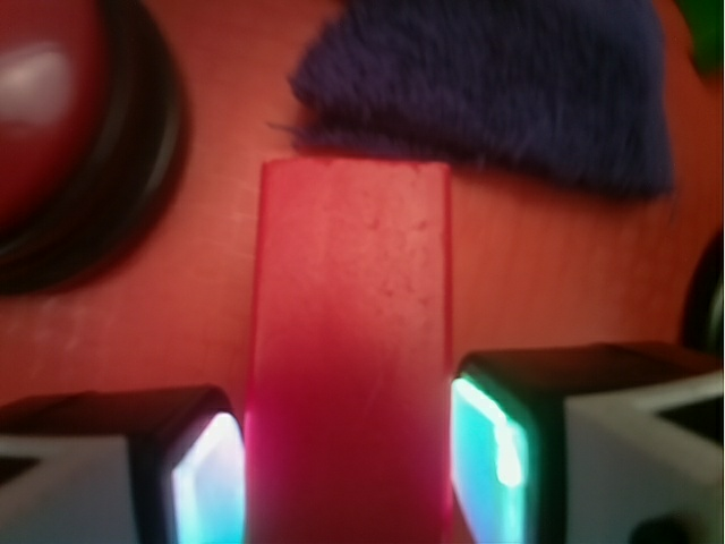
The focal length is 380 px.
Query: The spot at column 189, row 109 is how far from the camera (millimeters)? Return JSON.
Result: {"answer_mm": 107}
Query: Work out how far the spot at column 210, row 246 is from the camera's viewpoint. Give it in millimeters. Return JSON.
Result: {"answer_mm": 104}
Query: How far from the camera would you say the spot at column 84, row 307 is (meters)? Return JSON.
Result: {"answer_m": 0.100}
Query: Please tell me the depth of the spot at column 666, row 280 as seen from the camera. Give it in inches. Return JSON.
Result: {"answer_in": 4.6}
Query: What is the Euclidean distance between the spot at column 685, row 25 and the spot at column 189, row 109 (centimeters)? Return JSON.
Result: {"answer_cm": 18.6}
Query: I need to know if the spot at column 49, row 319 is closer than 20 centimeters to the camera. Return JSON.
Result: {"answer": true}
